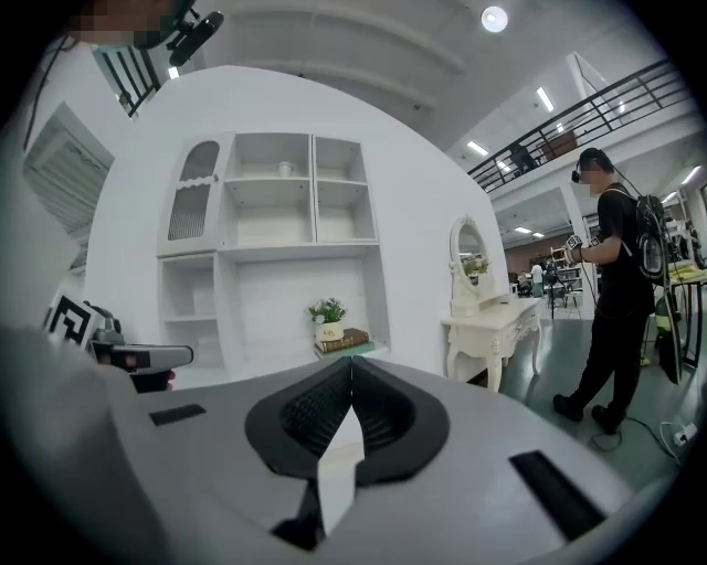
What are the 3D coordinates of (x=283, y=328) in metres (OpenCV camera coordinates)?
(-0.359, 0.250, 0.790)

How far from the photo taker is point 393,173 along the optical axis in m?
1.119

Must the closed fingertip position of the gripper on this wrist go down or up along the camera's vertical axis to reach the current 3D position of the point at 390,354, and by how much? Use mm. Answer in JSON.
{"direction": "down", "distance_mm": 286}

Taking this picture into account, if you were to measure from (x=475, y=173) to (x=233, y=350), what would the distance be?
539.5 cm

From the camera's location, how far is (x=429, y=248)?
115.3 centimetres

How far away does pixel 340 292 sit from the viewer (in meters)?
0.911

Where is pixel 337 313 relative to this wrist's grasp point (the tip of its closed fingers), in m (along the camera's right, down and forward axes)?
(-0.063, 0.093, 0.579)

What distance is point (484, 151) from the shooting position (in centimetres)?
335.1

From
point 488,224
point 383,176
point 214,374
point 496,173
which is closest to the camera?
point 214,374

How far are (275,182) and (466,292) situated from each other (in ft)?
4.946

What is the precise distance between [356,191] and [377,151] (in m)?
0.617

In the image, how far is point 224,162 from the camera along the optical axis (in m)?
0.545

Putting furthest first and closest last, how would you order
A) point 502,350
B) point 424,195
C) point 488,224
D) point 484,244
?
point 488,224 → point 484,244 → point 424,195 → point 502,350

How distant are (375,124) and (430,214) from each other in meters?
0.950

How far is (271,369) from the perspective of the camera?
2.006 feet

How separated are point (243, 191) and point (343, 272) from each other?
0.653 metres

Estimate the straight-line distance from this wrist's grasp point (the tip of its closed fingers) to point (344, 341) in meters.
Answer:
0.621

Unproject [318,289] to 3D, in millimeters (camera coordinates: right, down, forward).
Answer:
(-189, 57, 874)

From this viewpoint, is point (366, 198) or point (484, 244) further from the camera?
point (484, 244)

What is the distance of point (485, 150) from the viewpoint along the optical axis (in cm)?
329.9

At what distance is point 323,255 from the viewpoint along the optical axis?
844 millimetres

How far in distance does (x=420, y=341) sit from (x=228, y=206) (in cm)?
133.4

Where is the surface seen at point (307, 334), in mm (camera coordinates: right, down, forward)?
(-242, 291, 826)

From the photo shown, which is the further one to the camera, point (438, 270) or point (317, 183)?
point (438, 270)

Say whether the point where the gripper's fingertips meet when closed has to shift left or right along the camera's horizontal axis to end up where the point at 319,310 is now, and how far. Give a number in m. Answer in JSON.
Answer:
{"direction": "left", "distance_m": 0.135}

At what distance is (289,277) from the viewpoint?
2.726ft
